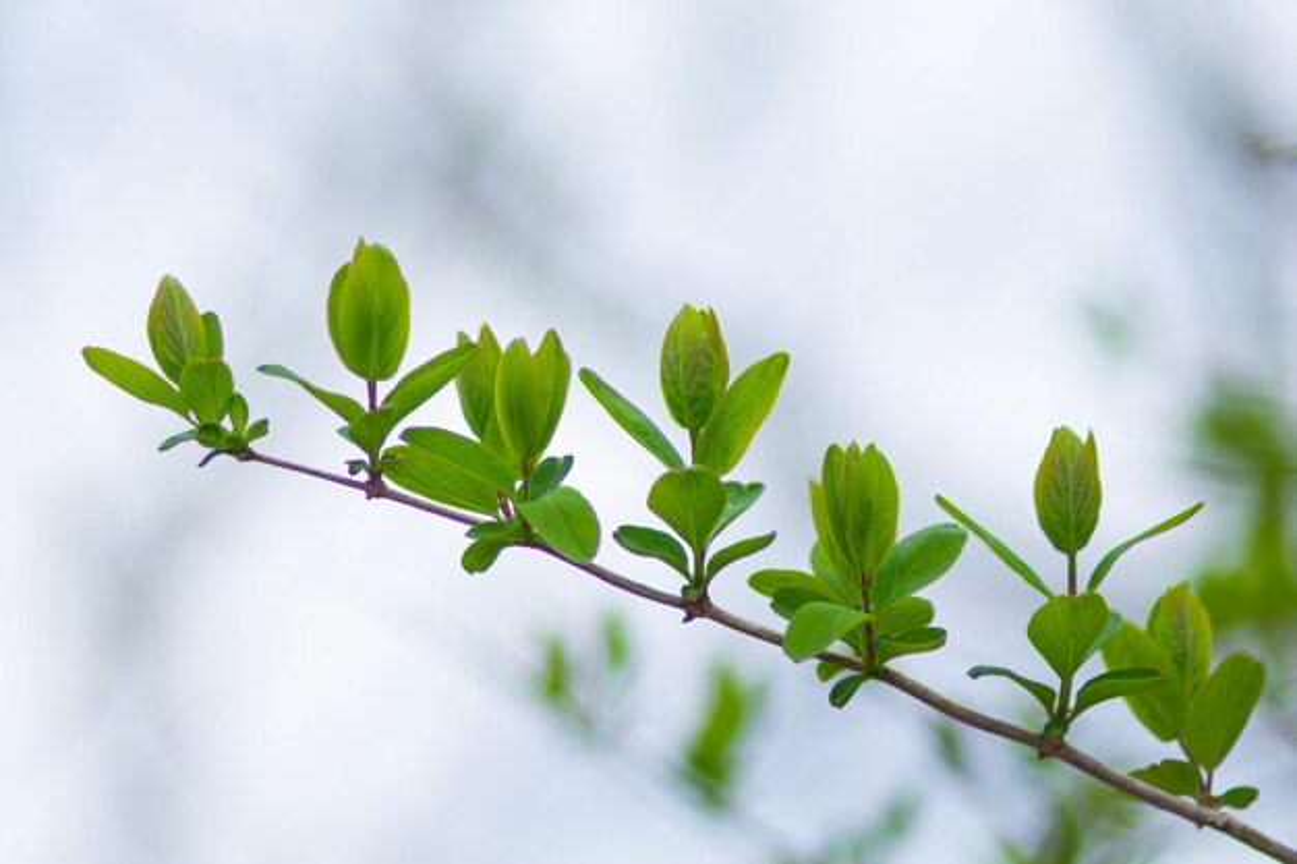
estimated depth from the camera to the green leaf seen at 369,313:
401 millimetres.
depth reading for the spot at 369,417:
379 millimetres.
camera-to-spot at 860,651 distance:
375 millimetres.
